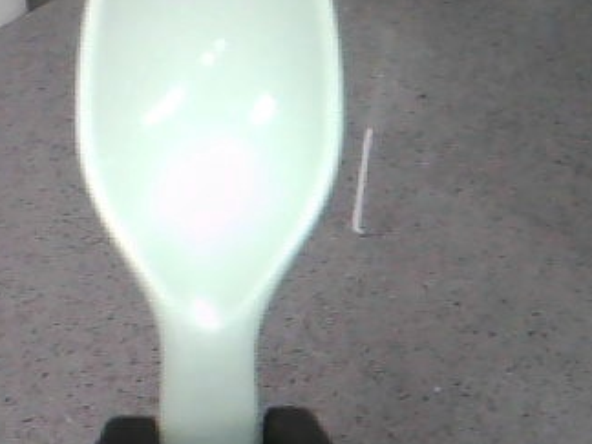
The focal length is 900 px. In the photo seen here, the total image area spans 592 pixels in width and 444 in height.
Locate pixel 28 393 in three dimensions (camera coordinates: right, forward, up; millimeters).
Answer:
(-151, 498, -97)

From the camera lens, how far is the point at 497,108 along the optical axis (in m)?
0.66

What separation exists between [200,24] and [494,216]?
47.1cm

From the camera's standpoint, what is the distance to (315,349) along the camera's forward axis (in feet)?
1.72

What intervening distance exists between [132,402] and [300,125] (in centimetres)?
38.5

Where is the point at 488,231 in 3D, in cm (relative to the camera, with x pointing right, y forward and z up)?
(12.0, 58.6, -0.6)

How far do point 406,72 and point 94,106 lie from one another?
1.854 feet

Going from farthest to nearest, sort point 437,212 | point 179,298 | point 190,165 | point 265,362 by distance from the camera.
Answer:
point 437,212 > point 265,362 > point 190,165 > point 179,298

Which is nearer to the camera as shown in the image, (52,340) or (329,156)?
(329,156)

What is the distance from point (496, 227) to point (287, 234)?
47.4 centimetres

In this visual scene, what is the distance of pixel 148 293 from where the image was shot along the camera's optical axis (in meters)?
0.12

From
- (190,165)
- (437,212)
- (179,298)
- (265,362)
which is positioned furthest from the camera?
(437,212)

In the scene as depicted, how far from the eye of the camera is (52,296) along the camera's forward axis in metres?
0.54

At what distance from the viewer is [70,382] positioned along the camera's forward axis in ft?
1.65

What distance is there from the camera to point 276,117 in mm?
141

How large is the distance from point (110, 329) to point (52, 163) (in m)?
0.15

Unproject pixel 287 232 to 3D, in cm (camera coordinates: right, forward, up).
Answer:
(-0.1, 13.2, -0.2)

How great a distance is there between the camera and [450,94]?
66.7 centimetres

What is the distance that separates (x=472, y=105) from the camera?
660 mm

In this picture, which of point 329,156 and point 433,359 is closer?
point 329,156

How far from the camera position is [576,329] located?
54.1 centimetres

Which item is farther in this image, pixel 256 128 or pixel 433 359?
pixel 433 359

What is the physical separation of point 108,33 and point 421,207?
1.547 ft
